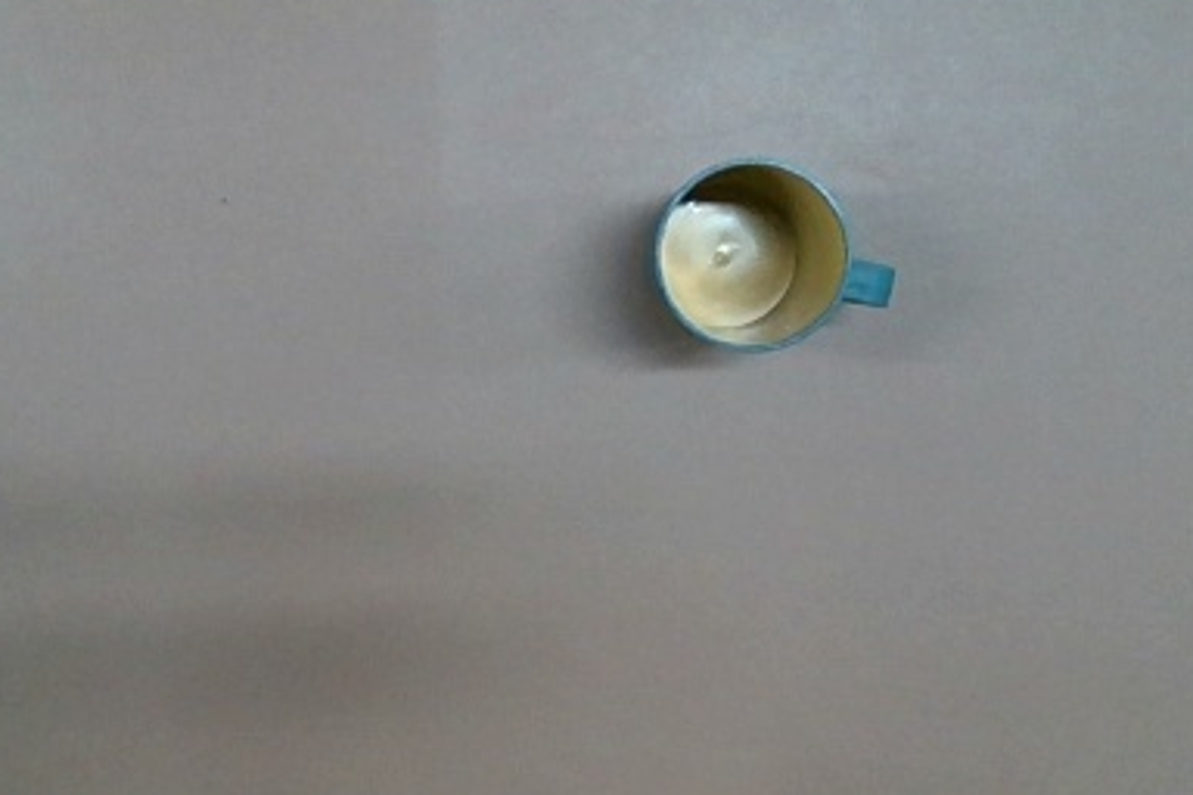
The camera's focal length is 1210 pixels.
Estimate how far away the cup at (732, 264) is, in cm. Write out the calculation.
Actual size ~ 9.3 cm
Edges: (661, 294), (842, 218)
Size in pixels = sqrt((842 - 661)**2 + (294 - 218)**2) = 196 px
Depth = focal length * actual size / size in pixels = 1210 * 9.3 / 196 = 57.4 cm
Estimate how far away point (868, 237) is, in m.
0.59
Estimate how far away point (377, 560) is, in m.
0.62
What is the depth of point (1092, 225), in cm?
58.7
